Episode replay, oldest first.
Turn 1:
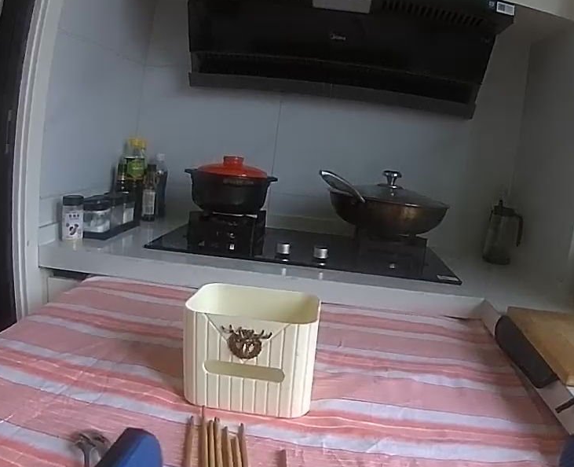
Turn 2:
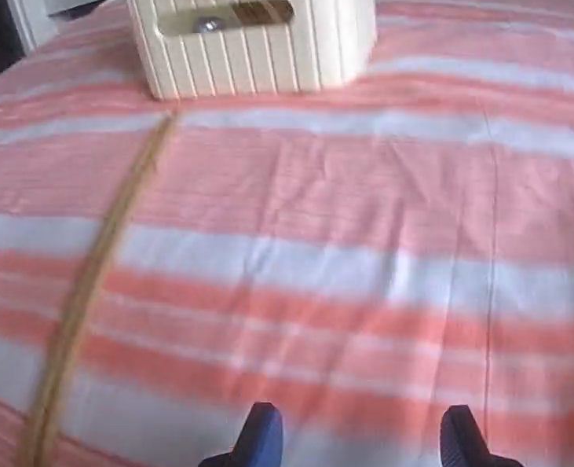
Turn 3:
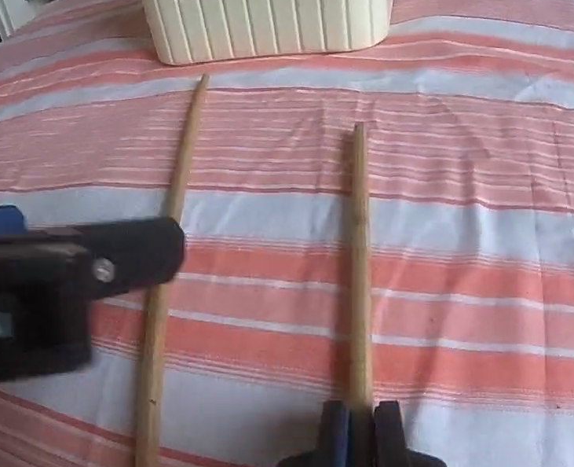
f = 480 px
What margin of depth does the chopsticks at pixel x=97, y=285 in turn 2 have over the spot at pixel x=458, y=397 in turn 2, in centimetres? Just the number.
7

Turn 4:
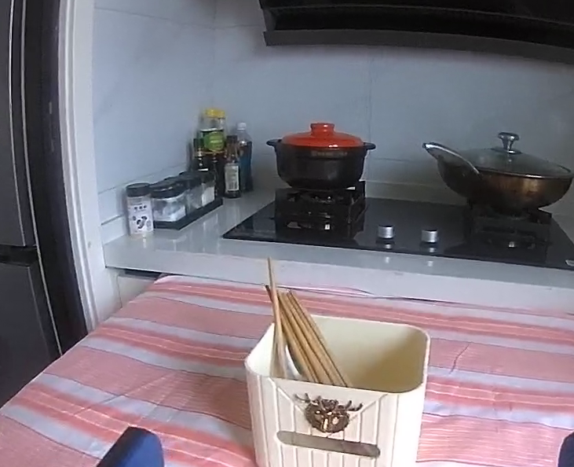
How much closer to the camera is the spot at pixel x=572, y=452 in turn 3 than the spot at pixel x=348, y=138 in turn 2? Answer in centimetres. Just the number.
15

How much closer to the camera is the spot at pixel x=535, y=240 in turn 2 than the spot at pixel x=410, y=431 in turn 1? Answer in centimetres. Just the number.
36

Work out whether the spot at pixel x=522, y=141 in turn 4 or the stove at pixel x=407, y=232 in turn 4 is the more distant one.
spot at pixel x=522, y=141 in turn 4

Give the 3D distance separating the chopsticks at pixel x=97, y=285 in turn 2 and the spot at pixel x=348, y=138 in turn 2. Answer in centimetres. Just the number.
15

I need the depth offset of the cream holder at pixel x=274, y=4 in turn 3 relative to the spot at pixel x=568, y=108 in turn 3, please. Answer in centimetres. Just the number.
6

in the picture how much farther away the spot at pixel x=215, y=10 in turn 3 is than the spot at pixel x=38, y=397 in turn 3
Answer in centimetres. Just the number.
13

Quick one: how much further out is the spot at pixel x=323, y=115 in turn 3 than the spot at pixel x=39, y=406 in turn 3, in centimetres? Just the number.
9

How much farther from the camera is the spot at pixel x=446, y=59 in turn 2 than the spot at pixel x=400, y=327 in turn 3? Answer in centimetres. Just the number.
17

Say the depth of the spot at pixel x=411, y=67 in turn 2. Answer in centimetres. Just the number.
31

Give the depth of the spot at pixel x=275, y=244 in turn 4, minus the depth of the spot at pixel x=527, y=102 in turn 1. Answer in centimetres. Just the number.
-43

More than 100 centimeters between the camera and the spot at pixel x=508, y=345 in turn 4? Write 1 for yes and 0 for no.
0

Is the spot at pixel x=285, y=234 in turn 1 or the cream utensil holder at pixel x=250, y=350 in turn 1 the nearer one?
cream utensil holder at pixel x=250, y=350 in turn 1

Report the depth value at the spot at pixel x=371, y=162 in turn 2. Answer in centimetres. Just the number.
24

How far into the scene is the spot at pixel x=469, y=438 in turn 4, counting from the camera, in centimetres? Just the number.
46

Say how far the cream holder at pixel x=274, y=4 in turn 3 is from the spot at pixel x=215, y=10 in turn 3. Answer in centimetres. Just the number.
4

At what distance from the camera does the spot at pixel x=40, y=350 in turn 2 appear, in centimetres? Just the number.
18

